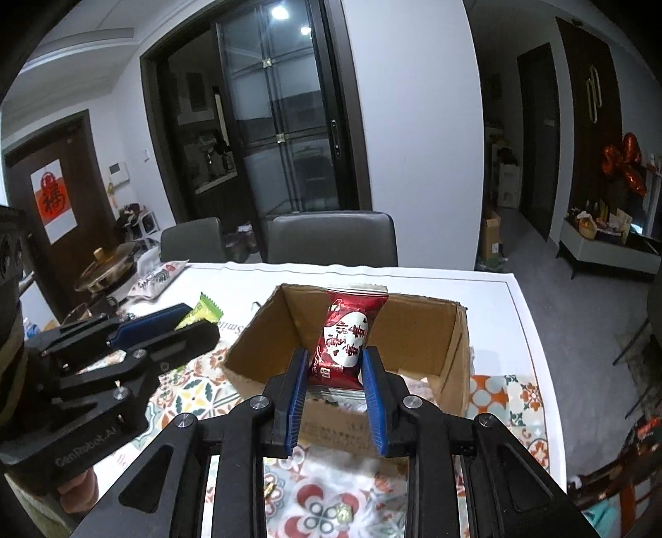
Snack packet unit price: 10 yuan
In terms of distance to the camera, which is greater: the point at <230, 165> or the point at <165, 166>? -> The point at <230, 165>.
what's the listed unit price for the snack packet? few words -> 10 yuan each
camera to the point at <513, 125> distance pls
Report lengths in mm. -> 2172 mm.
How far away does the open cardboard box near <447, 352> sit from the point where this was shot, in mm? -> 301 mm.
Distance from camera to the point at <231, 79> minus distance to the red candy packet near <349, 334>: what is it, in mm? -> 970 mm.
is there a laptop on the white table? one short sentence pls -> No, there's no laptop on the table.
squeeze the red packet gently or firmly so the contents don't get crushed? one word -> Gently
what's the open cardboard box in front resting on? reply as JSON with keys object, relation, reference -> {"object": "open cardboard box", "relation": "on", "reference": "table"}
